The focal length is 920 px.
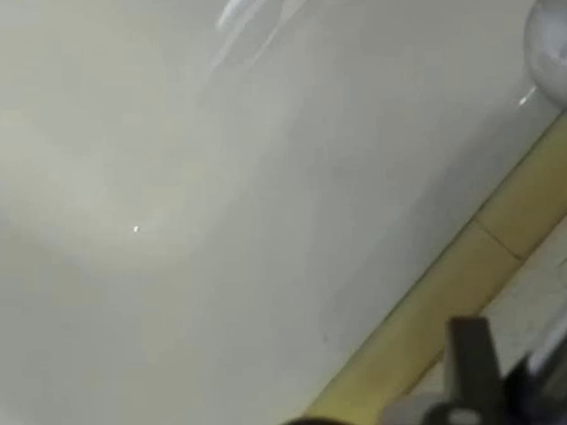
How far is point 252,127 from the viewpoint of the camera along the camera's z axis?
497 mm

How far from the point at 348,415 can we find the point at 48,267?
0.19 metres

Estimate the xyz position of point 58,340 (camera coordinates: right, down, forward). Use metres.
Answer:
(-0.105, 0.061, 0.445)

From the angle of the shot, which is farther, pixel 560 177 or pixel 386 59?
pixel 386 59

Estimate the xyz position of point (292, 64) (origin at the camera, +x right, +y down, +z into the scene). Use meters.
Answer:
(0.006, -0.076, 0.490)

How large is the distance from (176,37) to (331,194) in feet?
0.41

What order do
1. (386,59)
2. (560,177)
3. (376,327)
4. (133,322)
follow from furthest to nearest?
(133,322), (386,59), (376,327), (560,177)

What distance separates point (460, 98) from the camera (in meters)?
0.38

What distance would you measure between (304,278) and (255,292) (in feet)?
0.12

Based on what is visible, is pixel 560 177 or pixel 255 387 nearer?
pixel 560 177

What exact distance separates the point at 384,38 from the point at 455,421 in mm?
356

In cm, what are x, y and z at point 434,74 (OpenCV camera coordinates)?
(6.5, -5.9, 39.7)

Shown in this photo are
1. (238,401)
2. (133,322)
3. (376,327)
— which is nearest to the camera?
(376,327)

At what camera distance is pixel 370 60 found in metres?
0.46

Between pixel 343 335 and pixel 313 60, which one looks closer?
pixel 343 335

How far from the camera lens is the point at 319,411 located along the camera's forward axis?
1.262 feet

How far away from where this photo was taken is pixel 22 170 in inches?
19.49

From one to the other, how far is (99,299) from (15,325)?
0.06 m

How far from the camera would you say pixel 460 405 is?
12.7 cm

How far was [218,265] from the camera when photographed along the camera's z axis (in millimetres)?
481

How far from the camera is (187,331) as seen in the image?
1.520 ft

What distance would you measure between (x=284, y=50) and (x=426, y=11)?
0.09m

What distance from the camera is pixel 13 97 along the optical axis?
19.25 inches
